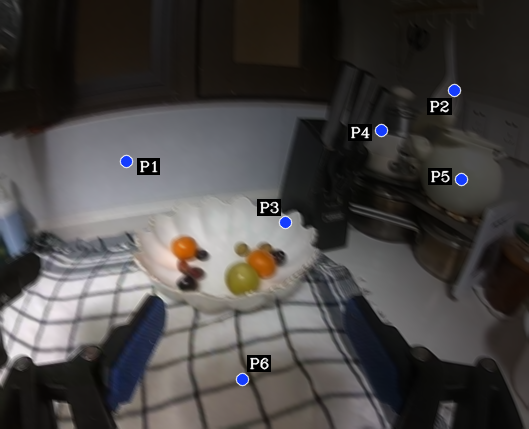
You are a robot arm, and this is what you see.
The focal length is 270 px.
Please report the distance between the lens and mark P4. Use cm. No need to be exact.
Somewhere near 49 cm.
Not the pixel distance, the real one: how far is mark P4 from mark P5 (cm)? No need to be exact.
Roughly 21 cm in a straight line.
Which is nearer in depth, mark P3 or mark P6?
Should be mark P6.
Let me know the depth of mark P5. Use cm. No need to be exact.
32 cm or so.
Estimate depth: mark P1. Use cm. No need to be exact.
The camera is 48 cm from mark P1.
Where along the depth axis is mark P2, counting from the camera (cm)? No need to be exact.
It's about 37 cm away.
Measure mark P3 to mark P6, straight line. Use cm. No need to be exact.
Roughly 29 cm in a straight line.
